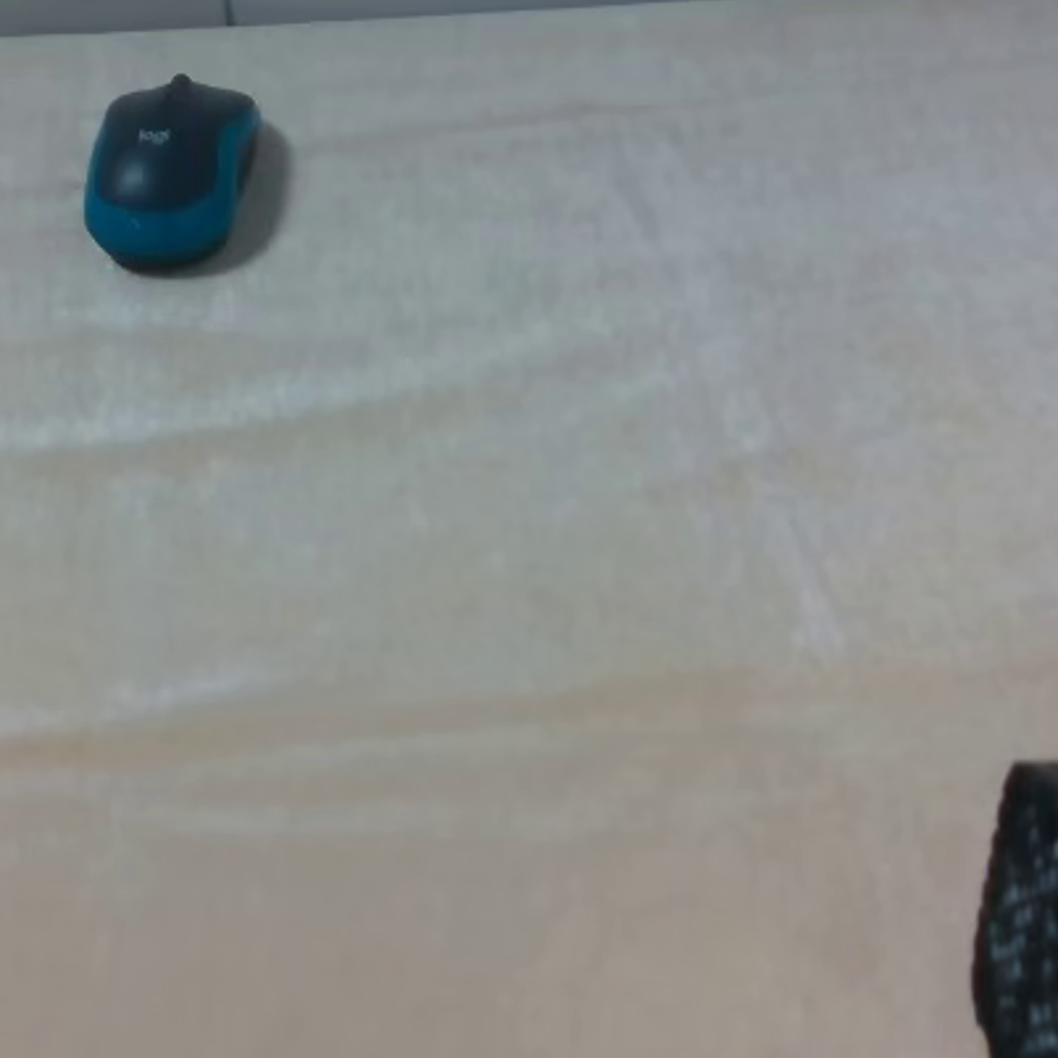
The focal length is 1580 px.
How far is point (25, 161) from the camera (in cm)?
61.9
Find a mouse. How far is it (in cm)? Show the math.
Pixel: (172, 169)
Edge pixels: (94, 152), (240, 197)
Size in pixels = sqrt((240 - 94)**2 + (197 - 152)**2) = 153 px
Real size ~ 5.3 cm
Depth = focal length * real size / size in pixels = 1580 * 5.3 / 153 = 54.7 cm
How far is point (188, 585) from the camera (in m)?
0.47
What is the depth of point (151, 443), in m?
0.51
